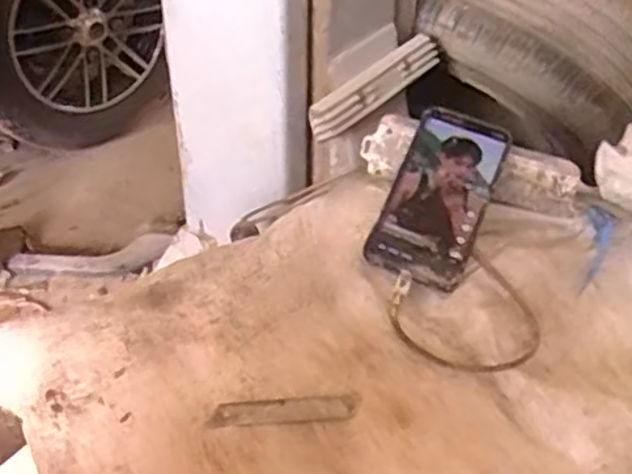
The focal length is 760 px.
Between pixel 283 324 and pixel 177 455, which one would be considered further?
pixel 283 324

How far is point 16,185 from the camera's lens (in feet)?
5.04

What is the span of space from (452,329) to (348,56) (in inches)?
16.61

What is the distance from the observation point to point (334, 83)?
2.869 ft

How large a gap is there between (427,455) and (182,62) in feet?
2.05

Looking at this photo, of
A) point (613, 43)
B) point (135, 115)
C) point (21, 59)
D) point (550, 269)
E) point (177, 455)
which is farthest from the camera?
point (135, 115)

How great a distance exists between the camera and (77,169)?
61.72 inches

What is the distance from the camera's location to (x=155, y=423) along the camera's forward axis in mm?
495

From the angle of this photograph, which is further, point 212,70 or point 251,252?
point 212,70

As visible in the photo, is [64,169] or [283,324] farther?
[64,169]

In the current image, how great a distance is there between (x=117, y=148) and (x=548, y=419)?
130.0cm

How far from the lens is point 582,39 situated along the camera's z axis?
1.02 meters

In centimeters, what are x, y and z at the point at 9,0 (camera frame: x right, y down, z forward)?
(-55.3, -42.8, 132.9)

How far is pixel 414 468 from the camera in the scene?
1.505 ft

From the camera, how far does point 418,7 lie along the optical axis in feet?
3.30

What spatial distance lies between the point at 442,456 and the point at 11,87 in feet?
4.19

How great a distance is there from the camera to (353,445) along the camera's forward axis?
1.566 feet

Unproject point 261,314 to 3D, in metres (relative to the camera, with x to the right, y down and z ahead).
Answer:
(-0.041, 0.058, 0.570)

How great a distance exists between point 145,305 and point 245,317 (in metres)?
0.08

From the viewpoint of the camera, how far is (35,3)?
1.38 meters

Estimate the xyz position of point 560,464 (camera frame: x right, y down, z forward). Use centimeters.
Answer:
(14.5, 13.5, 47.2)

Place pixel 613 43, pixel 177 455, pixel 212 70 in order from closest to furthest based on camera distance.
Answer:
pixel 177 455
pixel 212 70
pixel 613 43

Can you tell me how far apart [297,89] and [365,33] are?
0.394 ft
